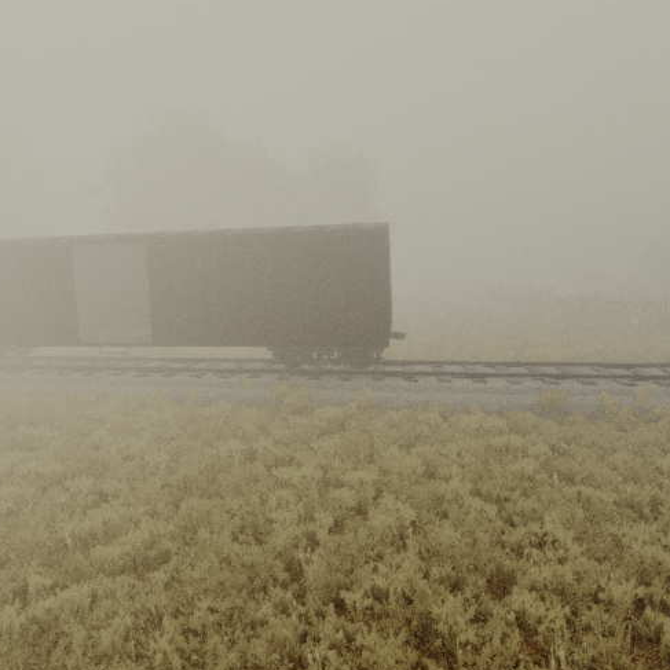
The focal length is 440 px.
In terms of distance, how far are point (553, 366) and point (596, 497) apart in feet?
28.4

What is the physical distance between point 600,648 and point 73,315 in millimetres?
15919

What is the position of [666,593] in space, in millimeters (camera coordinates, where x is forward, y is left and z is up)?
(5910, -4079, -3179)

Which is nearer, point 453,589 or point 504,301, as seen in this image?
point 453,589

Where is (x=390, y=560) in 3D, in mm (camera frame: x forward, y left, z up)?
(6627, -771, -3245)

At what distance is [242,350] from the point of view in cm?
2126

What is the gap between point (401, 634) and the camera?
15.9 feet

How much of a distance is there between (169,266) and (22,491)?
817 cm

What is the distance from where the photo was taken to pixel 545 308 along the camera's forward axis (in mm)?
32443

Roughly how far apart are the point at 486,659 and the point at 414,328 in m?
22.6

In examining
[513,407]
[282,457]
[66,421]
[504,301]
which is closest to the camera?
[282,457]

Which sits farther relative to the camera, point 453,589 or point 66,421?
point 66,421

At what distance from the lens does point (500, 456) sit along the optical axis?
9883 mm

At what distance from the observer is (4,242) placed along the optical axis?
14.6m

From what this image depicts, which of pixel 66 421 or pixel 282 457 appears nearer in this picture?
pixel 282 457

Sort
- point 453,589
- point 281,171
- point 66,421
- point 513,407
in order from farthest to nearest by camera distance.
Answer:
point 281,171 > point 513,407 > point 66,421 > point 453,589

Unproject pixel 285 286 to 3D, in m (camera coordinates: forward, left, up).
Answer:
(13.85, 1.61, 1.56)

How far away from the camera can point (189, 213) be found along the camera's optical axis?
33.1m

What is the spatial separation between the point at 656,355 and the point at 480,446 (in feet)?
39.6

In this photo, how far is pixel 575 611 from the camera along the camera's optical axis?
592cm
